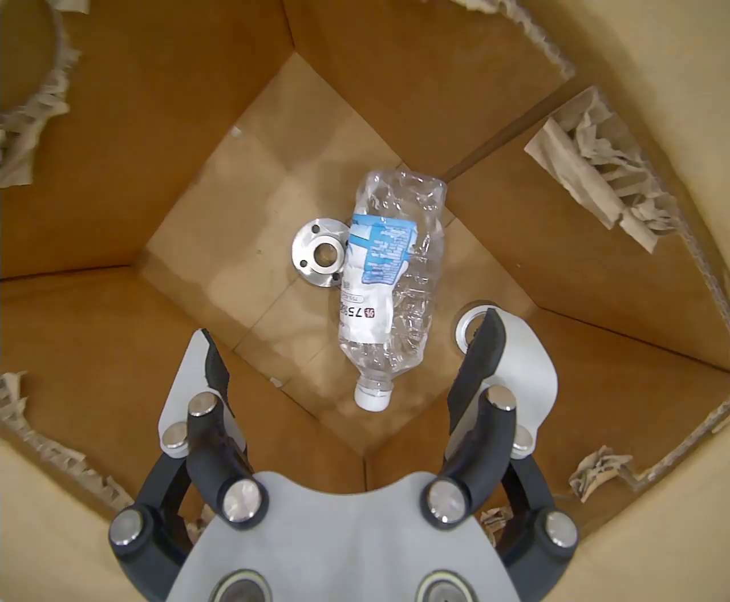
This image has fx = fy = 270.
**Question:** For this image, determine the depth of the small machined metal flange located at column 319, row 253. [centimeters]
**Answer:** Depth: 24.0 cm.

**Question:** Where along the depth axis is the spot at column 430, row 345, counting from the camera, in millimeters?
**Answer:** It's 258 mm away.

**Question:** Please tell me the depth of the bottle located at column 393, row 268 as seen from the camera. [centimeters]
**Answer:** 19.4 cm.

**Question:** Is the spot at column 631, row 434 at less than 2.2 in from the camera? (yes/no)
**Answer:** no

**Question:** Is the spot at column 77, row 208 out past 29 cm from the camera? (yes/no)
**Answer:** no

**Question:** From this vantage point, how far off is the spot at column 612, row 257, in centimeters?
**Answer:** 12.4 cm.

